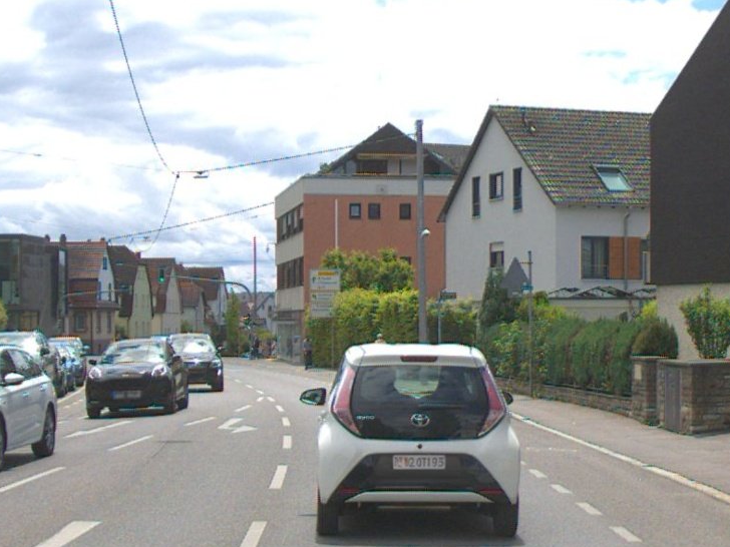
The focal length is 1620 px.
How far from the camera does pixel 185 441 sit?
23.9 m

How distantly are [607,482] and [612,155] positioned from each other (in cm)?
5157

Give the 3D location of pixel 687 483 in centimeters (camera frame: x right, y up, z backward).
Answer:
(355, -221, -1762)

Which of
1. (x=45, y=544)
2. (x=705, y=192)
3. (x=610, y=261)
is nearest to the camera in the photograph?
(x=45, y=544)

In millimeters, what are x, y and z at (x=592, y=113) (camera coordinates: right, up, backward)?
(10052, 6722, -71355)

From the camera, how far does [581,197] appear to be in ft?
211

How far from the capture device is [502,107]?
69.7 m

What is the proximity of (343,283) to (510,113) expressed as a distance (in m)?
13.6

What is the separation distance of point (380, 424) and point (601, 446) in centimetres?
1224

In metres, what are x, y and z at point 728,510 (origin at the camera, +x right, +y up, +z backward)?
(3.38, -2.10, -14.82)

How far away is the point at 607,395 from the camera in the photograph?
1312 inches

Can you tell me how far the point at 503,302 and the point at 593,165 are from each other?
18.8 meters

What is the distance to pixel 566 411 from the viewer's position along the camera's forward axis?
3301 centimetres

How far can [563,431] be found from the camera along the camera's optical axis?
2745cm

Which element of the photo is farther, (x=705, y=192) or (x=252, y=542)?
(x=705, y=192)

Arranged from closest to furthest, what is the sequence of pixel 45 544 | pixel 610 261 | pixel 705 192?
pixel 45 544 < pixel 705 192 < pixel 610 261

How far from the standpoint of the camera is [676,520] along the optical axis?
1390 cm

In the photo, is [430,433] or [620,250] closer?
[430,433]

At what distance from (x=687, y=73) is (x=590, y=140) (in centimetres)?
2747

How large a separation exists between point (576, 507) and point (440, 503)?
3448 mm

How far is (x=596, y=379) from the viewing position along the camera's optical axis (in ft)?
114

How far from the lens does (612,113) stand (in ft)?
235

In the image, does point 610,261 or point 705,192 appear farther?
point 610,261
